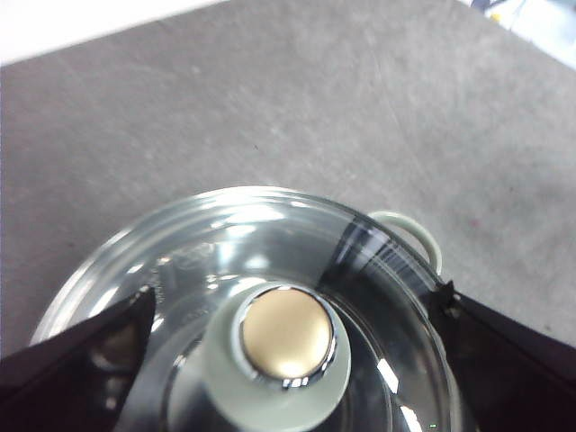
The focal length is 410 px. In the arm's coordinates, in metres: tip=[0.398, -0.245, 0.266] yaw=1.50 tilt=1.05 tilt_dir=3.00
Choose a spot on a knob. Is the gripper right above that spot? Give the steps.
Knob: pixel (286, 337)
Where the gripper would land: (277, 362)
Gap right in the picture ≈ 0.003 m
Gap up in the picture ≈ 0.011 m
Picture right, in the arm's axes = (cos(yaw), sin(yaw)) = (cos(1.50), sin(1.50)) = (0.071, 0.997)
Picture up, in the arm's axes = (-sin(yaw), cos(yaw)) = (-0.997, 0.071)
Move = gap right · picture right + gap up · picture up = 0.003 · (0.071, 0.997) + 0.011 · (-0.997, 0.071) = (-0.011, 0.004) m
Target = tip + move = (0.398, -0.245) + (-0.011, 0.004) = (0.387, -0.241) m
Length of the move = √((-0.011)² + 0.004²) = 0.012 m
Lined up (within 0.02 m)? 0.012 < 0.02, so yes
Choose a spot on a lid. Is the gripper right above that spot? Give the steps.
Lid: pixel (235, 234)
Where the gripper would land: (277, 362)
Gap right in the picture ≈ -0.028 m
Gap up in the picture ≈ 0.117 m
Picture right, in the arm's axes = (cos(yaw), sin(yaw)) = (cos(1.50), sin(1.50)) = (0.071, 0.997)
Picture up, in the arm's axes = (-sin(yaw), cos(yaw)) = (-0.997, 0.071)
Move = gap right · picture right + gap up · picture up = -0.028 · (0.071, 0.997) + 0.117 · (-0.997, 0.071) = (-0.119, -0.020) m
Target = tip + move = (0.398, -0.245) + (-0.119, -0.020) = (0.279, -0.265) m
Length of the move = √((-0.119)² + (-0.020)²) = 0.121 m
Lined up (within 0.02 m)? 0.121 ≥ 0.02, so no
